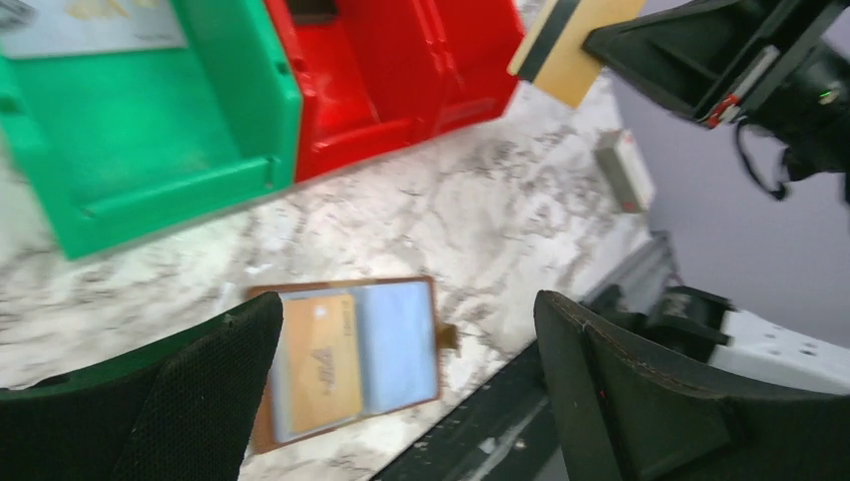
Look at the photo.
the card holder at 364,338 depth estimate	32.0 cm
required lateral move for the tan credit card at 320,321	left
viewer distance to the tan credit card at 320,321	29.7 cm
